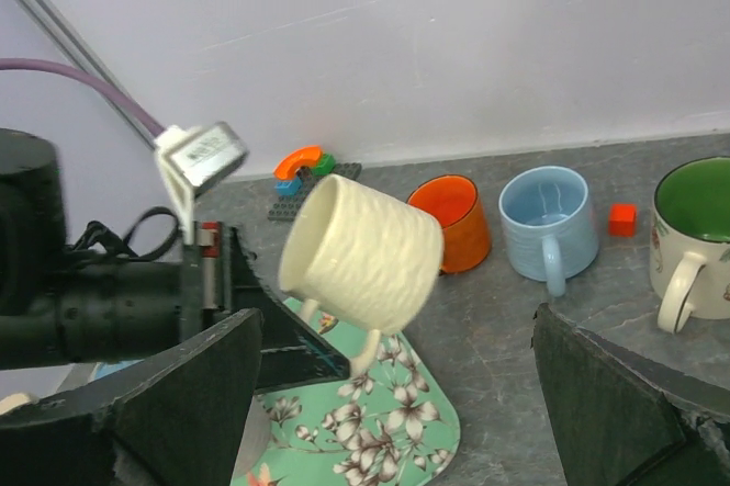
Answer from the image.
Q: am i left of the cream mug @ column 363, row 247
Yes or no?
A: No
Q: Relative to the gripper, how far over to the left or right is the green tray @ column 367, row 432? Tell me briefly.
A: Estimate: 3.3 centimetres left.
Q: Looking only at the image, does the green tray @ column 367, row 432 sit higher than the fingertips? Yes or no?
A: No.
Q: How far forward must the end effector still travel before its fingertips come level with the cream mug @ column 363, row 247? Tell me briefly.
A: 12.0 centimetres in the pointing direction.
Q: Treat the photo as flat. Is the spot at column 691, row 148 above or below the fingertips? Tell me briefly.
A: The spot at column 691, row 148 appears above the fingertips in the photo.
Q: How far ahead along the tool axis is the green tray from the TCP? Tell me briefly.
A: 9.0 centimetres in the pointing direction.
